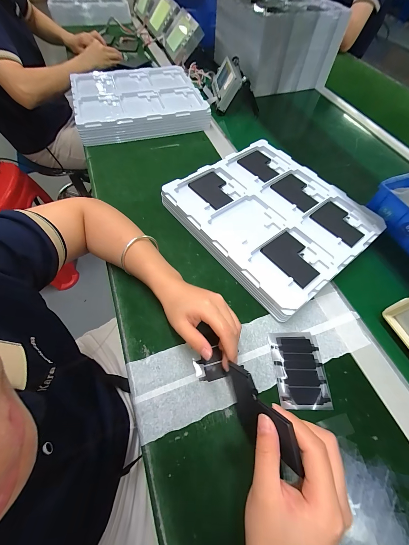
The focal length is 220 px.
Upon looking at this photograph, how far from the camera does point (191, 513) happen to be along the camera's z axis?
229 mm

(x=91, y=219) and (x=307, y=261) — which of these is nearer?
(x=91, y=219)

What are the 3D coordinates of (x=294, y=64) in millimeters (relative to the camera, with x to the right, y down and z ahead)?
(271, -629, 674)

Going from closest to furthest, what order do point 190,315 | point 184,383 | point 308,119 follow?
point 190,315 → point 184,383 → point 308,119

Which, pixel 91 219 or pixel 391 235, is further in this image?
pixel 391 235

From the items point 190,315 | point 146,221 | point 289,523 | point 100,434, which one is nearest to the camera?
point 289,523

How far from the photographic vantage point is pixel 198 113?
21.77 inches

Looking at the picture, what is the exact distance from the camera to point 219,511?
230mm

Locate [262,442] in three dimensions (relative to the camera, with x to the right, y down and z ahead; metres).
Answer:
(0.047, 0.138, 0.181)

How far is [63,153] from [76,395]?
3.183 feet

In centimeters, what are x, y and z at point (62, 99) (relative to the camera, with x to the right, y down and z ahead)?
(-54.7, -66.8, 86.2)

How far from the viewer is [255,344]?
319 millimetres

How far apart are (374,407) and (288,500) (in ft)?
0.666

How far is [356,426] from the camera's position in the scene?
10.76 inches

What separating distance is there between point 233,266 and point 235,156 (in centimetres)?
27.2

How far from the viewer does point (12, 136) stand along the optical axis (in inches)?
31.36

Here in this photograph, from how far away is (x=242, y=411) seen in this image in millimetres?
274

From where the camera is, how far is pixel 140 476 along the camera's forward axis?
0.404 meters

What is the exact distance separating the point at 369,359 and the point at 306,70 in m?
0.829

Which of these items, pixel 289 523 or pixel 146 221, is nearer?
pixel 289 523

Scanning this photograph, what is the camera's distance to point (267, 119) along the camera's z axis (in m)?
0.801

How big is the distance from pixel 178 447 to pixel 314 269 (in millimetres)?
306

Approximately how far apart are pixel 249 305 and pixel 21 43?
939mm
